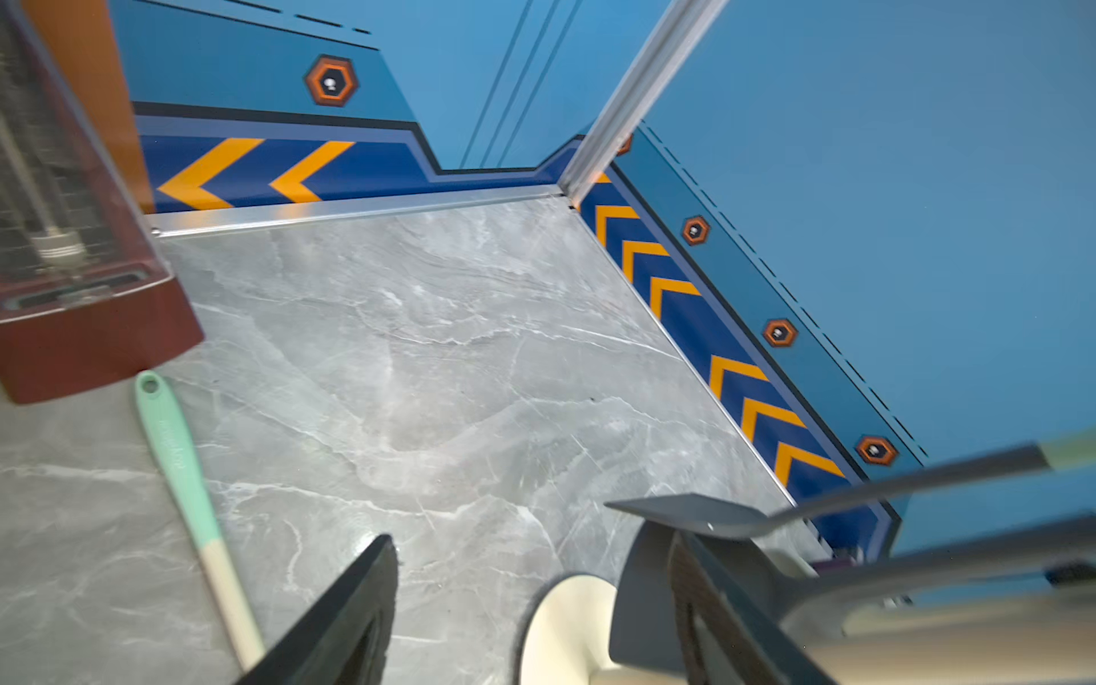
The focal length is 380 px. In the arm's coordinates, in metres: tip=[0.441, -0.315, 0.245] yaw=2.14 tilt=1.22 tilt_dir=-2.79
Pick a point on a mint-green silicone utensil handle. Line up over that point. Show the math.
Mint-green silicone utensil handle: pixel (157, 405)
Where the gripper would land: (359, 627)
Gap right in the image ≈ -0.153 m
Gap up in the image ≈ 0.103 m
Image right, in the arm's axes = (cos(yaw), sin(yaw)) = (cos(2.14), sin(2.14)) = (-0.539, 0.842)
Image up, in the arm's axes = (-sin(yaw), cos(yaw)) = (-0.842, -0.539)
Move = gap right * image right + gap up * image up = -0.153 * (-0.539, 0.842) + 0.103 * (-0.842, -0.539) = (-0.004, -0.184) m
New position = tip + move = (0.441, -0.315) + (-0.004, -0.184) = (0.437, -0.499) m
Distance to move = sqrt((-0.004)^2 + (-0.184)^2) = 0.184 m
Lined up before moving (within 0.02 m)? 0.184 >= 0.02, so no
